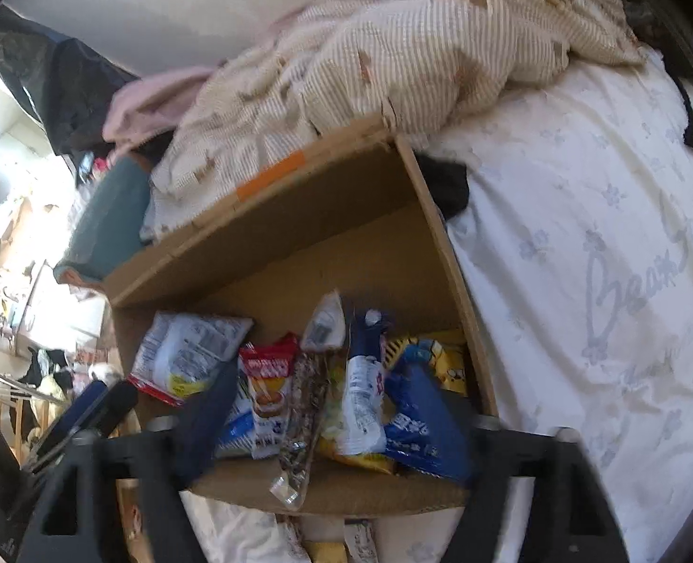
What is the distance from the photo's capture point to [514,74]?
24.4 cm

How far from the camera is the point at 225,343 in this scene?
0.758 feet

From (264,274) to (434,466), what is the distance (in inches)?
8.24

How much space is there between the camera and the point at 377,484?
0.148 m

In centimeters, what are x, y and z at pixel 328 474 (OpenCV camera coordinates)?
(-1.0, 13.7, 17.5)

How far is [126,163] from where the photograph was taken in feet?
1.959

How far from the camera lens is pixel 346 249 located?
0.766 ft

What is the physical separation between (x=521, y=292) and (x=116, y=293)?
36.0cm

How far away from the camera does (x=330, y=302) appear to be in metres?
0.211

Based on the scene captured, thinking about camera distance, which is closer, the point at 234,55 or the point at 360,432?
the point at 360,432

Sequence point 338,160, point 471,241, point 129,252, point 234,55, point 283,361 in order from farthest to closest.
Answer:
point 234,55 > point 129,252 > point 471,241 > point 283,361 > point 338,160

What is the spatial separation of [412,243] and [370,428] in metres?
0.134

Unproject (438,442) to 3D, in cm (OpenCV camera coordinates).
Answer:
(3.0, 5.1, 8.0)

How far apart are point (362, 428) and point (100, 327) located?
2853 mm

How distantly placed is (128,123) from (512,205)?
0.989 meters

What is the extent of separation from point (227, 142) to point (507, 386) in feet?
1.904

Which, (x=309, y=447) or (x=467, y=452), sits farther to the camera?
(x=309, y=447)

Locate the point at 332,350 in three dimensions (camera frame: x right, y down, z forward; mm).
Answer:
(-9, 43, 178)

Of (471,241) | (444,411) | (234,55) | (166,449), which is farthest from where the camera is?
(234,55)

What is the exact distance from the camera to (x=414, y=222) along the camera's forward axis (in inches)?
8.40

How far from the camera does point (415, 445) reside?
0.134 meters

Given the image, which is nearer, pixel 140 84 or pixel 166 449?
pixel 166 449

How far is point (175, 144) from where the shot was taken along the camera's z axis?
55.5 cm
